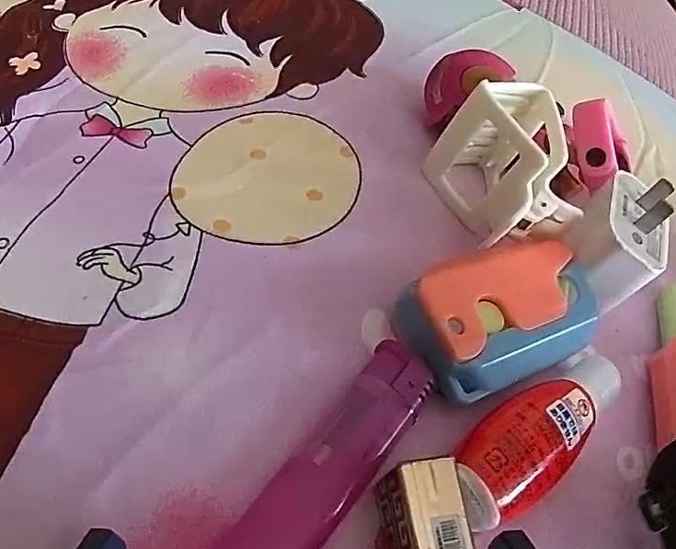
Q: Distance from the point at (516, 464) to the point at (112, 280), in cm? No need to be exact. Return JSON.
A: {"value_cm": 12}
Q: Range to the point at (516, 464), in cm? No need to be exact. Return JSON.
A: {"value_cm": 13}
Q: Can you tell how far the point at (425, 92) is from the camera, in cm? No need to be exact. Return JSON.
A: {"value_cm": 22}
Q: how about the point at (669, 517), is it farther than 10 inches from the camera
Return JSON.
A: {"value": false}
